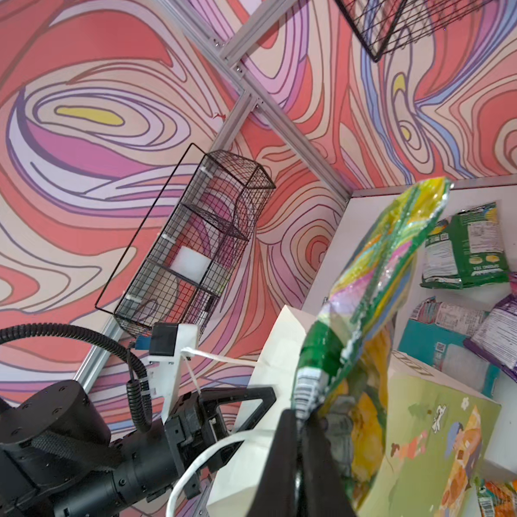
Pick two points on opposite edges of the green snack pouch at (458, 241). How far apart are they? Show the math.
Real size ≈ 13.1 cm
Opposite edges: (453, 216), (467, 286)
Size in the image = √((467 − 453)² + (286 − 216)²) = 71 px
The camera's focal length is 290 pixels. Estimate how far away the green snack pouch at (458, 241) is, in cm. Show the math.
Distance from the camera = focal length × real size / size in the image = 290 × 13.1 / 71 = 53.5 cm
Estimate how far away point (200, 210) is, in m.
0.633
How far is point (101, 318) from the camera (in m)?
0.567
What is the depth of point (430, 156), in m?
0.624
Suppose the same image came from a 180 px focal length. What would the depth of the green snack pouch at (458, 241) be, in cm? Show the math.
Distance from the camera = focal length × real size / size in the image = 180 × 13.1 / 71 = 33.2 cm
